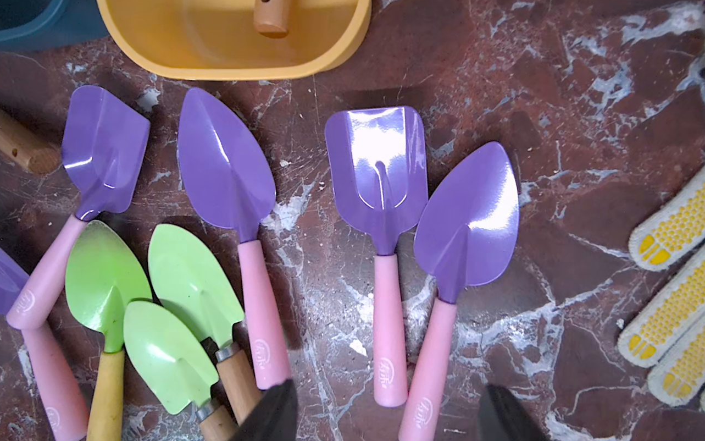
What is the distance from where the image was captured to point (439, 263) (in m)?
0.277

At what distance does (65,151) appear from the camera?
1.023 feet

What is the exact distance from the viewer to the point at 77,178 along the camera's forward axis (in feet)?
1.063

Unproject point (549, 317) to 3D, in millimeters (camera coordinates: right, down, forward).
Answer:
(150, 68, 274)

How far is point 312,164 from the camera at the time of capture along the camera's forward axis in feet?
0.941

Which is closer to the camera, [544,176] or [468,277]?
[544,176]

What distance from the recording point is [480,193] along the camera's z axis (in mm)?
251

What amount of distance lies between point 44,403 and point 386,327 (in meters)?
0.303

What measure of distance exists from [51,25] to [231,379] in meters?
0.257

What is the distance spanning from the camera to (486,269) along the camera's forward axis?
0.273m

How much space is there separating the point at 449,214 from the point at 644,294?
5.98 inches

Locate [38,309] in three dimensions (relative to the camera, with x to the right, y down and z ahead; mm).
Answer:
(-258, 66, 338)

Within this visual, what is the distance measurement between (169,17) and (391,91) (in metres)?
0.164

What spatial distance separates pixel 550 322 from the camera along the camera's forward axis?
0.274 meters

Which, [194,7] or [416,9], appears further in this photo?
[194,7]

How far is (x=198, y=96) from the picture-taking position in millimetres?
275

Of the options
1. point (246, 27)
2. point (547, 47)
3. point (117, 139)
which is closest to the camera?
point (547, 47)
